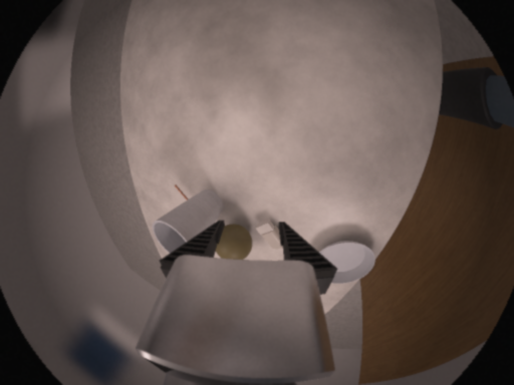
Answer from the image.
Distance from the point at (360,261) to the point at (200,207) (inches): 10.4
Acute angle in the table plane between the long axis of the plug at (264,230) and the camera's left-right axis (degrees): 53
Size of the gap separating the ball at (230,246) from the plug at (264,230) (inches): 0.5
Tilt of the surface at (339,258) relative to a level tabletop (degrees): 0
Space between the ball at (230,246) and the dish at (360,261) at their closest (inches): 3.7
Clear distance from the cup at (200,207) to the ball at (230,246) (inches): 0.4
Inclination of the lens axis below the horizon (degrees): 56
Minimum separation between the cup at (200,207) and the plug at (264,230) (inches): 2.3
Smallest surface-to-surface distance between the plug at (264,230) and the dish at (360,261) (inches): 1.9
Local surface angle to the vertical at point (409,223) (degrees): 0
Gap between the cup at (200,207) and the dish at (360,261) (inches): 6.2
